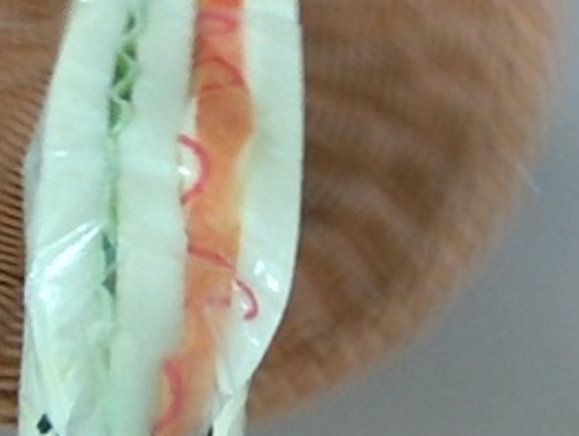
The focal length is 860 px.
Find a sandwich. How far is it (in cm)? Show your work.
Location: (164, 224)
Endpoints: (24, 310), (282, 320)
Apparent size = √((282 − 24)² + (320 − 310)²) = 258 px
True size ≈ 4.2 cm
Depth = focal length × true size ÷ apparent size = 860 × 4.2 ÷ 258 = 14.0 cm
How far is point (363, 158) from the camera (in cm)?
30.5
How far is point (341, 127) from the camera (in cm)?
30.7
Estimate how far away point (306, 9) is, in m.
0.297
